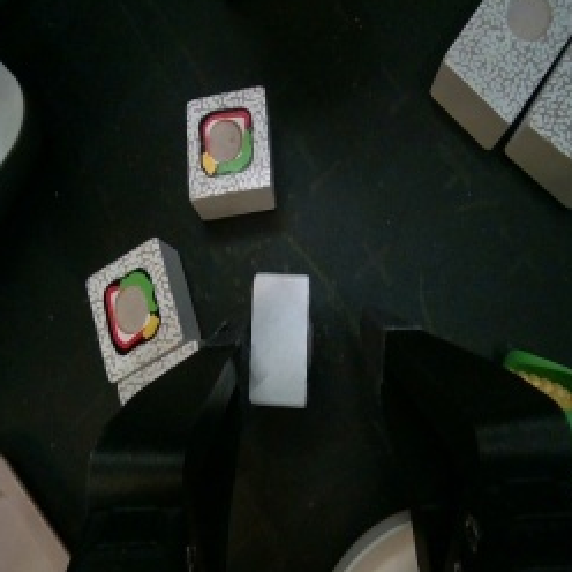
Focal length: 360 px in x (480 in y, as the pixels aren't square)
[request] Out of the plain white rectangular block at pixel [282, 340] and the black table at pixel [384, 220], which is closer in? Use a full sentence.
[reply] Of the black table at pixel [384, 220] and the plain white rectangular block at pixel [282, 340], the one nearer the lens is the plain white rectangular block.
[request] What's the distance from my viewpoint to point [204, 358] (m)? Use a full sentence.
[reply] The image puts point [204, 358] at a depth of 0.105 metres.
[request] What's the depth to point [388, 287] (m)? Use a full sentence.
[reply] The image puts point [388, 287] at a depth of 0.167 metres.
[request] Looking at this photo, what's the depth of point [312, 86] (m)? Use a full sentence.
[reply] The camera is separated from point [312, 86] by 0.186 metres.
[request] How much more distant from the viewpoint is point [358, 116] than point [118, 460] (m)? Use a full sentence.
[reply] From the viewpoint, point [358, 116] is farther than point [118, 460] by approximately 0.110 metres.
